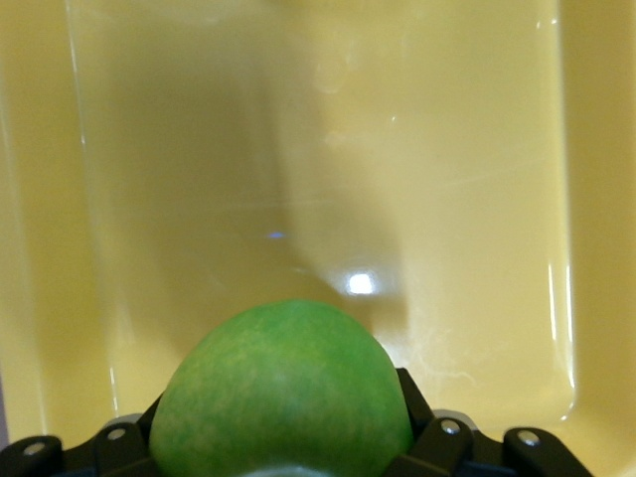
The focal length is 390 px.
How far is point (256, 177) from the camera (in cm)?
16.8
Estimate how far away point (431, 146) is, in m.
0.174
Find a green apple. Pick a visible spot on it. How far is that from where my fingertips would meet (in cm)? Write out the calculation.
Where the fingertips would meet: at (294, 380), depth ≈ 16.4 cm
Green apple: at (288, 392), depth ≈ 10.0 cm
Ahead = object depth - fingertip depth = 10.0 - 16.4 = -6.4 cm
Right of the fingertips ≈ 0.3 cm
Down from the fingertips ≈ -2.0 cm
Total distance = √(ahead² + right² + down²) = √((-6.4)² + 0.3² + (-2.0)²) = 6.7 cm
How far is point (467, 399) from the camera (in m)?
0.181
